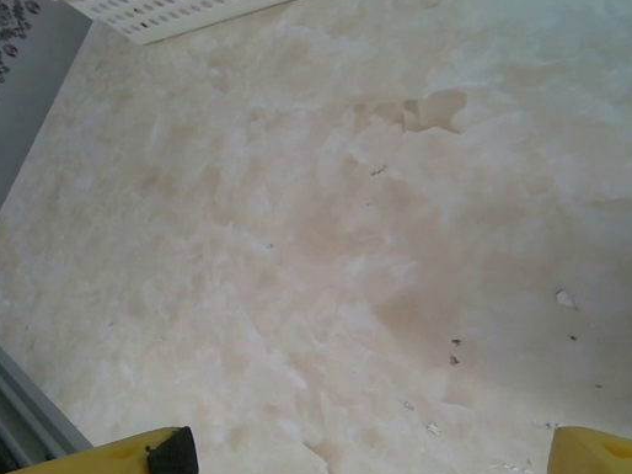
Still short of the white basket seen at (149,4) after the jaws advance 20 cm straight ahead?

Yes

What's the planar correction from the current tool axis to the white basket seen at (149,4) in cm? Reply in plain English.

Correction is 18.4 cm to the left and 9.7 cm up.

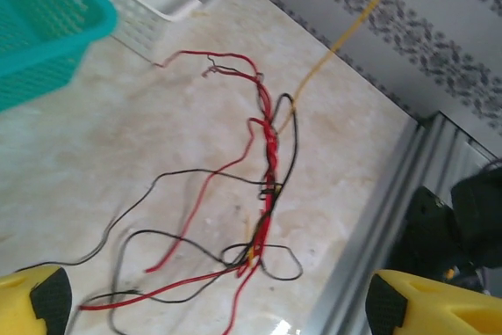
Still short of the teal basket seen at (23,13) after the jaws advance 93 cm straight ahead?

No

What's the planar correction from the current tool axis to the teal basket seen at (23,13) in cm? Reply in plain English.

Correction is 23.3 cm to the left and 4.9 cm up.

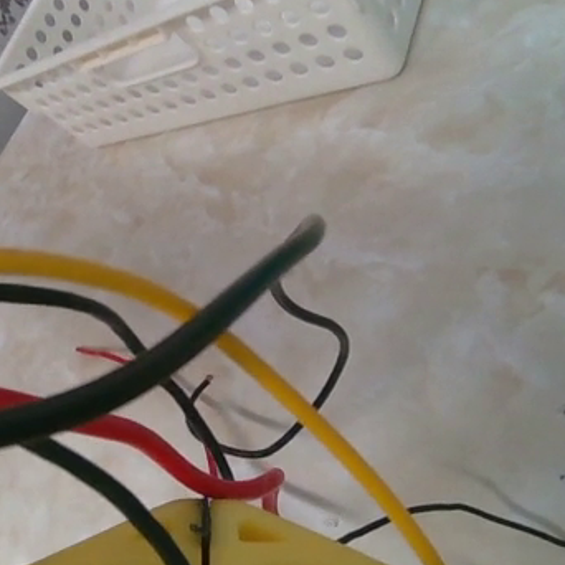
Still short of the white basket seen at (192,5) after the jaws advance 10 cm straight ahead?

Yes

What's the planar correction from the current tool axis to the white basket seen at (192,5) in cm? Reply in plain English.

Correction is 0.5 cm to the left and 6.1 cm up.

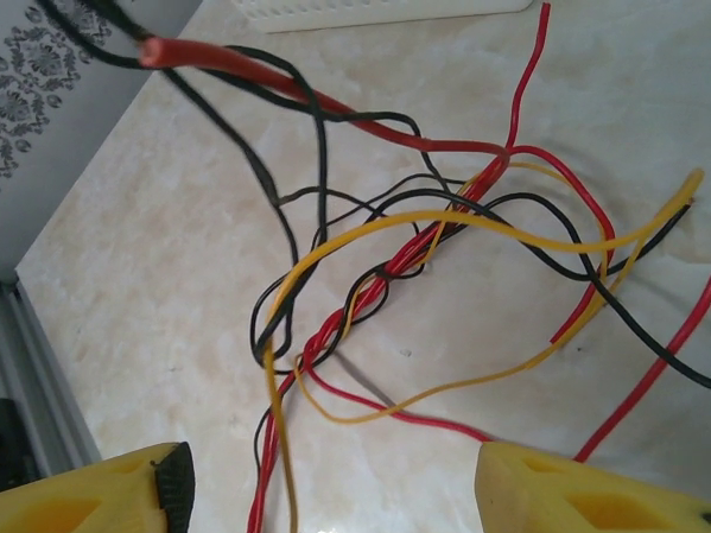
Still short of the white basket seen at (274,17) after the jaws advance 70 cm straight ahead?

No

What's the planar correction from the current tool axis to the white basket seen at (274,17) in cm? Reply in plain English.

Correction is 4.3 cm to the left and 10.7 cm up.

